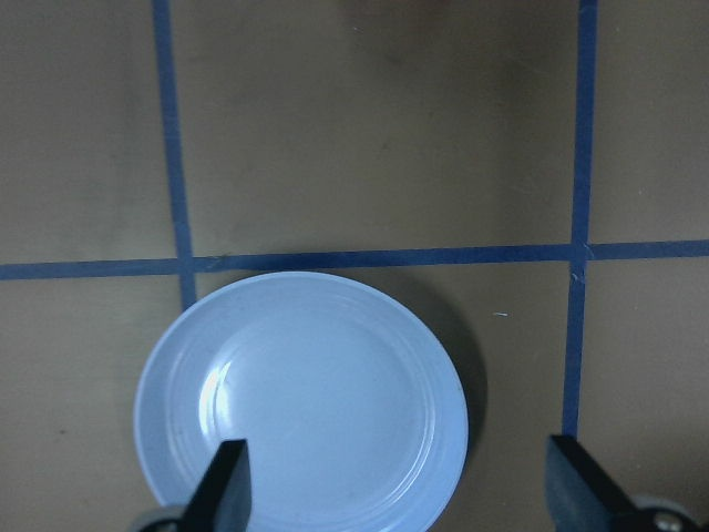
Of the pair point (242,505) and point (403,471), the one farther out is point (403,471).
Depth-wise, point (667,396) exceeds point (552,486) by one hundred seventy-seven millimetres.
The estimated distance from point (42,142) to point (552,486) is three hundred twenty-two millimetres.
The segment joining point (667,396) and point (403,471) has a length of one hundred seventy-two millimetres.
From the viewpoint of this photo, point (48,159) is three hundred nine millimetres away.
